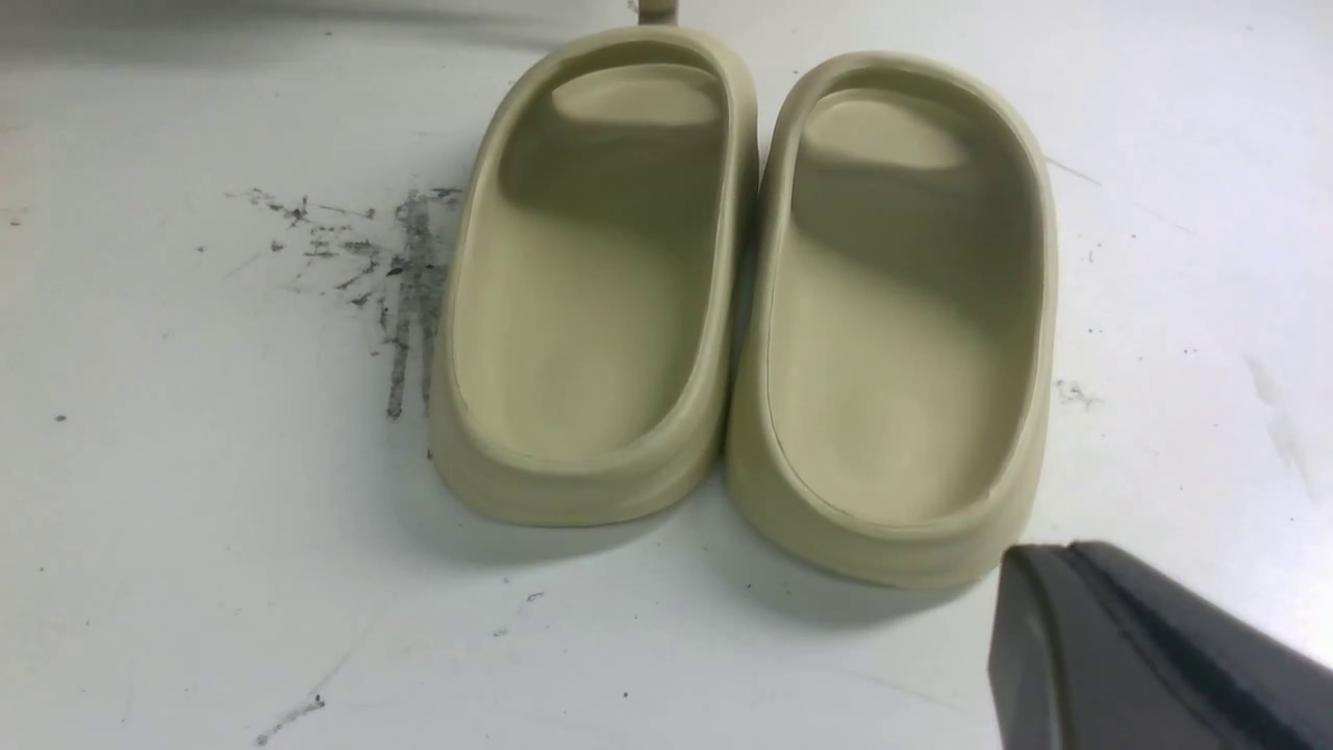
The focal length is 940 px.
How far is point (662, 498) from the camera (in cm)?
26.5
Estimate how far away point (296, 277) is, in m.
0.351
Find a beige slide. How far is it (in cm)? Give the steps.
Position in the image: (886, 444)
Opposite edges: (754, 300), (1051, 341)
Apparent size = √((1051 − 754)² + (341 − 300)²) = 300 px
Physical size ≈ 8.9 cm
Depth = focal length × physical size ÷ apparent size = 940 × 8.9 ÷ 300 = 27.9 cm
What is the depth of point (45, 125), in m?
0.425
